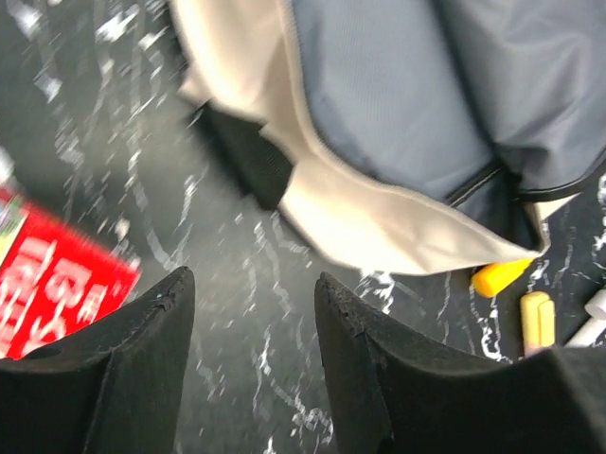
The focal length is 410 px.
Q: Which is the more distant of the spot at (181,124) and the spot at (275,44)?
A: spot at (181,124)
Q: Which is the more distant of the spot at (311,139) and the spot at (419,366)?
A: spot at (311,139)
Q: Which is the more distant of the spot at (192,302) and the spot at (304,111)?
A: spot at (304,111)
